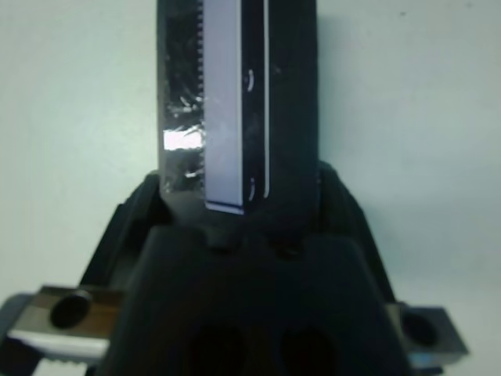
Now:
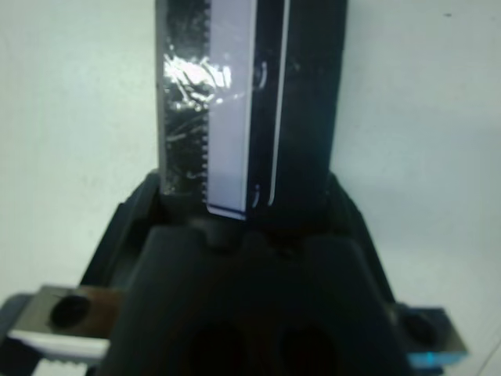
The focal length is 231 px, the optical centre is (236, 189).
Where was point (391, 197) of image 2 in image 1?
[384, 182]
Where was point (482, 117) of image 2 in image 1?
[453, 86]
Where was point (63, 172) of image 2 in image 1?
[83, 220]
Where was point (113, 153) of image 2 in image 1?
[121, 195]
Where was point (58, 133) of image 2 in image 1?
[76, 187]
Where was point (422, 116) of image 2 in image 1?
[389, 101]
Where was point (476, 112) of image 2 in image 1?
[444, 83]
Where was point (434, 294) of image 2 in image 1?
[470, 277]
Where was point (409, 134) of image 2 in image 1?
[381, 120]
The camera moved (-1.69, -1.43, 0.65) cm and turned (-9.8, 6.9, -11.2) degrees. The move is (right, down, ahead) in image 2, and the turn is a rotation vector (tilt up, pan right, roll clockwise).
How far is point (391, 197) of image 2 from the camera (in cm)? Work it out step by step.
Same point in image 1: (384, 182)
Lens distortion: small
Without the rotation = (384, 182) rotated by (9.8, -6.9, 11.2) degrees = (351, 169)
Disparity in x = 351 - 391 = -40 px
Pixels from centre = 351 - 236 = 115 px
Depth = (focal length · move right - pixels from centre · move ahead) / disparity = (231 · (-1.69) - 115 · 0.65) / (-40) = (-390.39 - 74.75) / (-40) = -465.14 / (-40) = 11.6 cm
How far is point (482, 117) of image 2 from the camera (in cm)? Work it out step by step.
Same point in image 1: (453, 86)
Lens distortion: too large to triangulate
Estimated depth ≈ 10.8 cm
